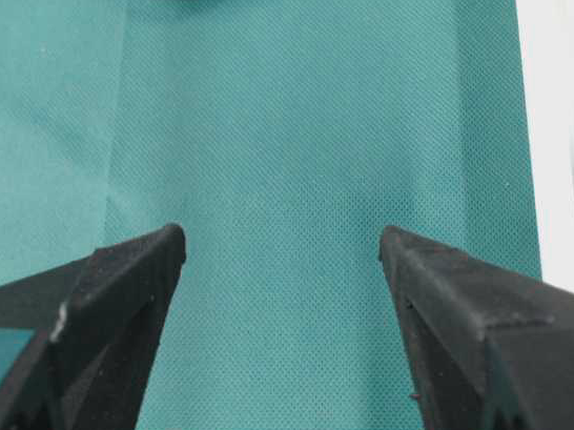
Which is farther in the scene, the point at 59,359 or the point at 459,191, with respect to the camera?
the point at 459,191

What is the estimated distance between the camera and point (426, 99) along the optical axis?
0.796 ft

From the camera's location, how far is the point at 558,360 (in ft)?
0.264

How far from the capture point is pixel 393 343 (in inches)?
8.72

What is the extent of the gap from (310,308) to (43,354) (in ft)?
0.485

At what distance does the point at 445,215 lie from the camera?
0.758ft

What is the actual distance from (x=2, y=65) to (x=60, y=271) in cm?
17.5

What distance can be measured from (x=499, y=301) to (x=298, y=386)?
0.131m

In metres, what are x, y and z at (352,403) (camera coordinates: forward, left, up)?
(0.217, -0.021, -0.060)

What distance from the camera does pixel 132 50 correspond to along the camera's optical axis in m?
0.258

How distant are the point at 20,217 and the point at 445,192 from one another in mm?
149

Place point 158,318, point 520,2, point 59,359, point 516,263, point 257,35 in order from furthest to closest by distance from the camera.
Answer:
point 257,35 → point 516,263 → point 520,2 → point 158,318 → point 59,359

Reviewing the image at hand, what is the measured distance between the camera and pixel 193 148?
245 mm

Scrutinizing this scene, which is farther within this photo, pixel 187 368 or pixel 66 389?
pixel 187 368

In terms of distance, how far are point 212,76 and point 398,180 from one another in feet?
0.257

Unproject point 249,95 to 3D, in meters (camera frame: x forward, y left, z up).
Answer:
(0.249, 0.014, 0.044)

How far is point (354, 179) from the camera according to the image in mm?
237

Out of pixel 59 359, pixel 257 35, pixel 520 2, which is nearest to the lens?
pixel 59 359

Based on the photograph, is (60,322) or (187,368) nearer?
(60,322)

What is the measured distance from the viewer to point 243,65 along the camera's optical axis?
252 mm

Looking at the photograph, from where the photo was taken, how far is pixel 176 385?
0.734 feet

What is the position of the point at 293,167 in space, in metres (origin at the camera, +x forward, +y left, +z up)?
(0.240, -0.002, 0.017)

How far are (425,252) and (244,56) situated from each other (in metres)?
0.148
